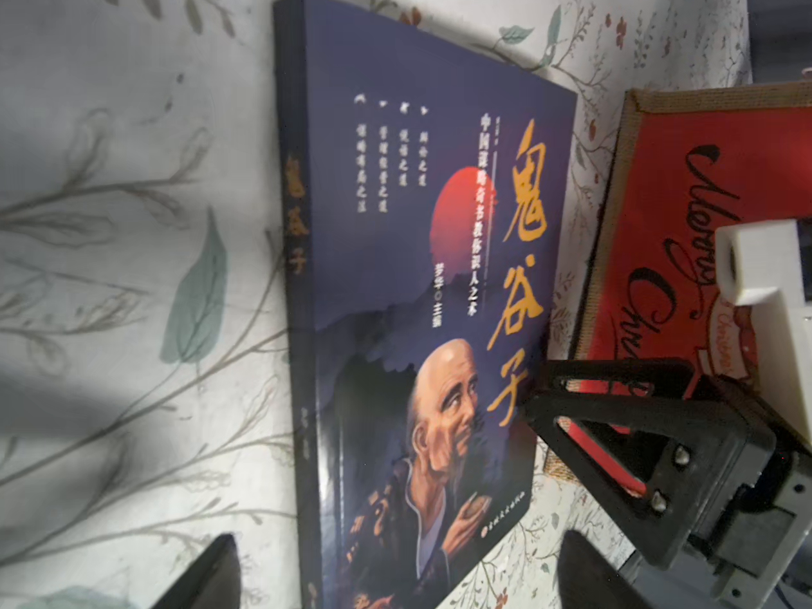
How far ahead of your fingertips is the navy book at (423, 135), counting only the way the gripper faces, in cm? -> 8.5
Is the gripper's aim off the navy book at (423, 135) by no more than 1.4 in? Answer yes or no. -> No
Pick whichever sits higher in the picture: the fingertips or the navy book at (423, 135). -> The navy book at (423, 135)
